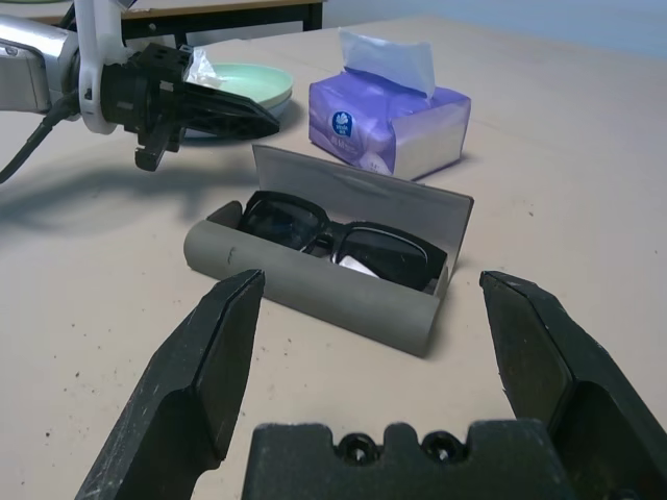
Looking through the camera, point <15, 384> is about 18 centimeters away.
From the viewpoint of this photo, point <122, 295> is 23 centimeters away.
In this image, the depth of point <144, 430> is roughly 7 centimeters.
Point <369, 101> appears at a camera distance of 35 centimeters.
The z-distance from the camera to point <198, 413> is 8 centimeters.
The Euclidean distance from point <198, 413> to point <173, 222> measures 23 centimeters.
From where the picture was taken, point <451, 27> is about 102 centimeters away.
